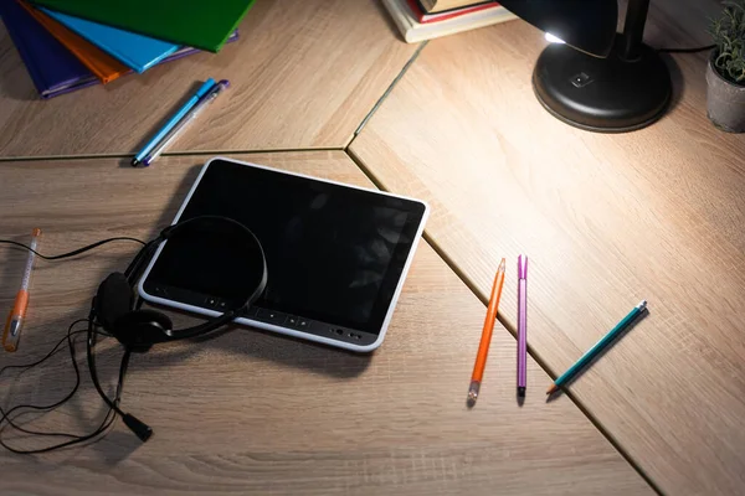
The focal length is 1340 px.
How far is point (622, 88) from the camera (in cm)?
143.9
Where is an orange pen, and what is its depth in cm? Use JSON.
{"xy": [486, 336], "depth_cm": 129.4}
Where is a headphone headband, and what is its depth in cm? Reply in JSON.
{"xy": [152, 325], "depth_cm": 128.2}
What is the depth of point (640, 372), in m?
1.270
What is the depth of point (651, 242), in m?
1.351
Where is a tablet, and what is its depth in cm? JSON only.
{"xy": [302, 254], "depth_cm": 134.3}
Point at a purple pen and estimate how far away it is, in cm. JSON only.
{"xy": [522, 325], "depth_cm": 130.1}
